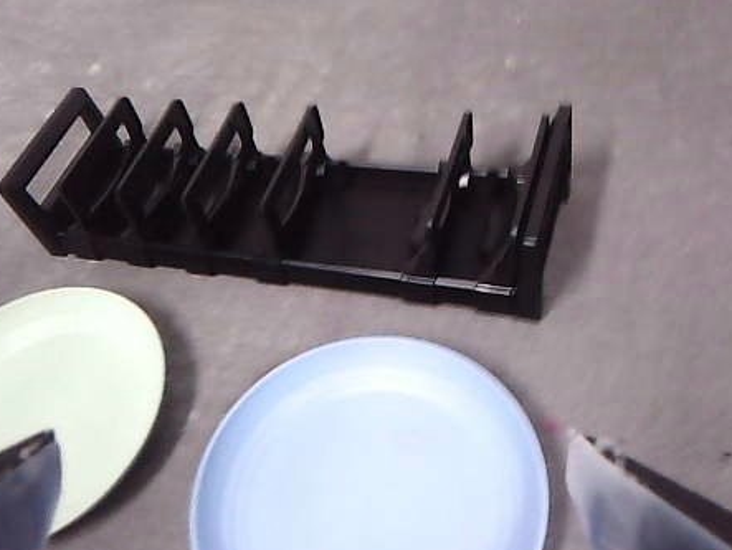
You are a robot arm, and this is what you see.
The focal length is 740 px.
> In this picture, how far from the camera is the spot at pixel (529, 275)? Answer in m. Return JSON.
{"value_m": 0.447}
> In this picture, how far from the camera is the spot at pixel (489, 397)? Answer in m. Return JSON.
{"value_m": 0.433}
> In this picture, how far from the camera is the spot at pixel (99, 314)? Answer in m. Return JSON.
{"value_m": 0.536}
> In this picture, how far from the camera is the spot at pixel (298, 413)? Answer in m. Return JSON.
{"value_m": 0.471}
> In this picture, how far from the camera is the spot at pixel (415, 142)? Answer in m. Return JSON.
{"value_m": 0.600}
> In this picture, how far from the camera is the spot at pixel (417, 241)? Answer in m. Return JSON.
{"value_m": 0.518}
